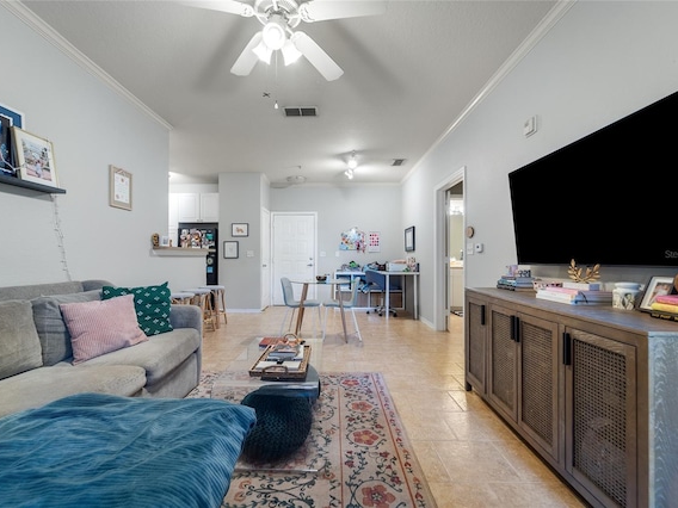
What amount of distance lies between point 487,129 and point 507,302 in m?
1.84

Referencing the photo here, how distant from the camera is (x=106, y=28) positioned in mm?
2091

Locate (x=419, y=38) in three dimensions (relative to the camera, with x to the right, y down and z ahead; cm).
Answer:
(58, -158, 224)

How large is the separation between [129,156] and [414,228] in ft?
14.3

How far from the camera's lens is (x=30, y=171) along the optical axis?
190 cm

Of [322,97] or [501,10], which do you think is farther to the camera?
[322,97]

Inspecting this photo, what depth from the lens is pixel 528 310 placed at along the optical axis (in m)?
1.69

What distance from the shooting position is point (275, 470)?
1.48 m

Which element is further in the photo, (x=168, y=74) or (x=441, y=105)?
(x=441, y=105)

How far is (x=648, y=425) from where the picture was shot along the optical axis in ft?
3.36

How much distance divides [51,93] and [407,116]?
3.23 metres

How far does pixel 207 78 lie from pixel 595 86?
2857 millimetres

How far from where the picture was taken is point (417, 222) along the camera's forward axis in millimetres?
5381

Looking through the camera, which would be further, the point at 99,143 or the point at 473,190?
the point at 473,190

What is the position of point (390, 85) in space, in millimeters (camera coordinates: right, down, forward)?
(478, -1575, 2844)

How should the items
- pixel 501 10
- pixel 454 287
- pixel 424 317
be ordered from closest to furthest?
pixel 501 10
pixel 424 317
pixel 454 287

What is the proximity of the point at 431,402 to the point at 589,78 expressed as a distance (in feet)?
7.51

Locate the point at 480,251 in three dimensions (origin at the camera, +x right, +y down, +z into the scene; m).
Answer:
(1.37, -0.03, 3.02)

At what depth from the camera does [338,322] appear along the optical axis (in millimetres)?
4914

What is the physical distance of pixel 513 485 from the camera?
1.45 metres

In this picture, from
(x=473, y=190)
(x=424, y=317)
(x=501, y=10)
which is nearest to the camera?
(x=501, y=10)

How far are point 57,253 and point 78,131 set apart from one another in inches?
40.1

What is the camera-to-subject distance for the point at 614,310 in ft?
4.60
